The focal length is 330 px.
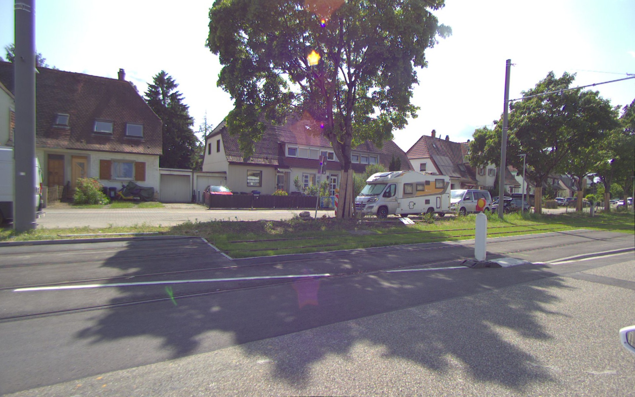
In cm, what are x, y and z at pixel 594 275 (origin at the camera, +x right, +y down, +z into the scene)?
(561, 147, 665)

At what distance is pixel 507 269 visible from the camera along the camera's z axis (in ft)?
22.9

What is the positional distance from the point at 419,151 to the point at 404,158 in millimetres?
6163

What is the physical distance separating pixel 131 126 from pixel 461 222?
1054 inches

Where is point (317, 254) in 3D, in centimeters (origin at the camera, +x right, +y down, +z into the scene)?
(-7, 129, 820)

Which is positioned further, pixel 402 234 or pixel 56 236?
pixel 402 234

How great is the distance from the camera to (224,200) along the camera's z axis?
21628 mm

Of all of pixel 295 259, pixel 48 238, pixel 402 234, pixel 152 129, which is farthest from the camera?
pixel 152 129

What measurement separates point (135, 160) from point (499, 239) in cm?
2390

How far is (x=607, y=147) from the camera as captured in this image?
129 ft

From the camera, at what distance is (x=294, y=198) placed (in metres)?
24.4

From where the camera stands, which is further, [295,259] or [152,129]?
[152,129]

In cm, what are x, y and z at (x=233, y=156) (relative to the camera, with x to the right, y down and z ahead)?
(-734, -361, 2782)

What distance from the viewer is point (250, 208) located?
71.6ft

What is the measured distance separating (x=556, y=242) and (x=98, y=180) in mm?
26803

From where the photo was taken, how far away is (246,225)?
469 inches

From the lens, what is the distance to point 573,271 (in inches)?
277

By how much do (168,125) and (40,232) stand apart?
58.2 m

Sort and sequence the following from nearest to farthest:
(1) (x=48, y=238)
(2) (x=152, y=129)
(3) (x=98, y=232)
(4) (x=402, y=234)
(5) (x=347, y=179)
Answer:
(1) (x=48, y=238) → (3) (x=98, y=232) → (4) (x=402, y=234) → (5) (x=347, y=179) → (2) (x=152, y=129)

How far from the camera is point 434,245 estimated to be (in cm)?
1004

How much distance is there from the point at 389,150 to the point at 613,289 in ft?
116

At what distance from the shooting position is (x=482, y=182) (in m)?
49.6
